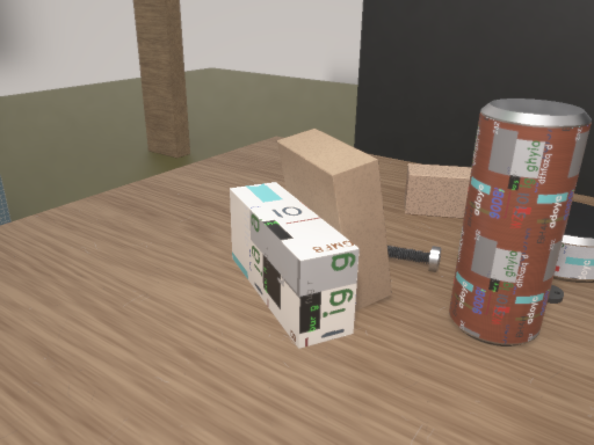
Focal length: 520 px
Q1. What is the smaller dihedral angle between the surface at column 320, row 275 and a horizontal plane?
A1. about 90 degrees

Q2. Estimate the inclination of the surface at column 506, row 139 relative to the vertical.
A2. about 0 degrees

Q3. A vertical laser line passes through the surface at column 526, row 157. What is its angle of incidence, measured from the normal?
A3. about 90 degrees

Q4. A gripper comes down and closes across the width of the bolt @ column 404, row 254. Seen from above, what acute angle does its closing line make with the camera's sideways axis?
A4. about 70 degrees

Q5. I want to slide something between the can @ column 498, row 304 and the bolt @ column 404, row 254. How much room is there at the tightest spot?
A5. about 35 mm

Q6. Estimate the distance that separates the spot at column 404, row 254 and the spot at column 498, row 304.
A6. about 104 mm

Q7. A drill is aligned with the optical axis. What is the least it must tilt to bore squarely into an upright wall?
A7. about 24 degrees

